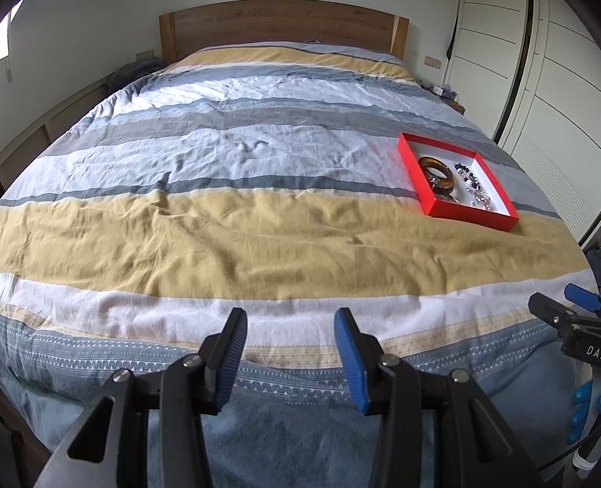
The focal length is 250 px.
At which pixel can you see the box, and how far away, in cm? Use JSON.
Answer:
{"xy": [470, 213], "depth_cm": 31.0}

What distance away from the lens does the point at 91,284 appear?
21.2cm

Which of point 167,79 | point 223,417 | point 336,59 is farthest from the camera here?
point 336,59

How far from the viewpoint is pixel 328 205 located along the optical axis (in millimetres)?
313

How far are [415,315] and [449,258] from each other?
109 millimetres

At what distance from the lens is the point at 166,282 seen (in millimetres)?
225

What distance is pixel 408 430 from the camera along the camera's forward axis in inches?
1.73

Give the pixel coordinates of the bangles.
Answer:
(436,174)

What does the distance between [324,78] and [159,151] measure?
0.80 m

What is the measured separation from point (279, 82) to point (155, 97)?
47.1cm

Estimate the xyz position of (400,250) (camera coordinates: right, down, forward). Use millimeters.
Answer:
(120, 7, 278)

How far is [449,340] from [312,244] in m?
0.18

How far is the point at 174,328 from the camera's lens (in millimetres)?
194

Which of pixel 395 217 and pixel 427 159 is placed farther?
pixel 427 159

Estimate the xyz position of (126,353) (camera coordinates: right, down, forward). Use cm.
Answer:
(-14.2, 9.0, 15.0)

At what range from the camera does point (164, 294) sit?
0.22m

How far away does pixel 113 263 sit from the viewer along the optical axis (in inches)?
9.18

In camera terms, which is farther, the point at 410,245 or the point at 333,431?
the point at 410,245

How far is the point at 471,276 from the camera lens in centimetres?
26.1
